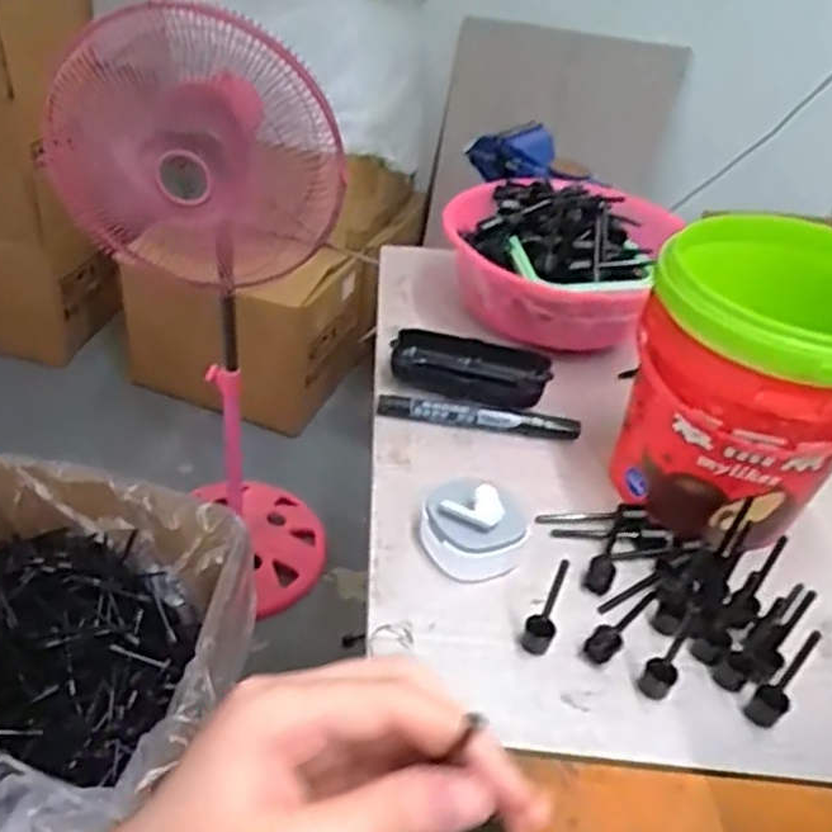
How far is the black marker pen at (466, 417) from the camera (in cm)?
54.5
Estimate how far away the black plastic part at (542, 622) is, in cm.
39.2
